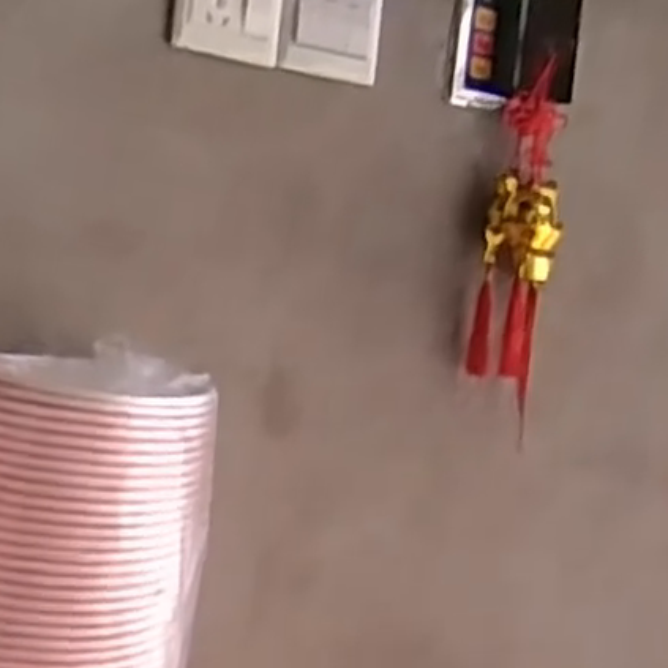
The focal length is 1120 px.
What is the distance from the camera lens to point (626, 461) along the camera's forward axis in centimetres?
106.8

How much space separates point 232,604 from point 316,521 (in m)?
0.096

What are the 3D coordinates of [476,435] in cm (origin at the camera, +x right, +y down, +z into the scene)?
(12.7, 9.1, 99.2)

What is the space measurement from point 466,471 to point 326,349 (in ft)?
0.572

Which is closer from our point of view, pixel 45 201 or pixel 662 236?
pixel 45 201

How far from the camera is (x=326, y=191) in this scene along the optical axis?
918 millimetres

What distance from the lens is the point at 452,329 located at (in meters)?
0.980

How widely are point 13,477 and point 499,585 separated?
486mm

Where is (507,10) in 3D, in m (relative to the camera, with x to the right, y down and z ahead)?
(0.156, -0.290, 0.997)

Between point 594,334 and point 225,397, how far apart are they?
36.5 centimetres

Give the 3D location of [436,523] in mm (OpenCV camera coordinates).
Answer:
(91, 169, 987)

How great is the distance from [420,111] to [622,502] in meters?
0.430

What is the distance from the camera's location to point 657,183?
3.448ft

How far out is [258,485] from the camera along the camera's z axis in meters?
0.928

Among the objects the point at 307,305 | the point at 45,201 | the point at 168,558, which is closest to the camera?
the point at 168,558

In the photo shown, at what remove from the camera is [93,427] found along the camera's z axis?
699 mm

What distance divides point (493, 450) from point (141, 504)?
1.271 ft

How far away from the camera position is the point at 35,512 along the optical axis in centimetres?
69.4

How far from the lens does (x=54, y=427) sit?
2.279 ft

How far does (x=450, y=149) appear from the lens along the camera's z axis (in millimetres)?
959

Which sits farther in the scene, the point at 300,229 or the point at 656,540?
the point at 656,540

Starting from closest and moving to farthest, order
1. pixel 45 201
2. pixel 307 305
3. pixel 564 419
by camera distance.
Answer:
1. pixel 45 201
2. pixel 307 305
3. pixel 564 419

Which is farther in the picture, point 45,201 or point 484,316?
point 484,316
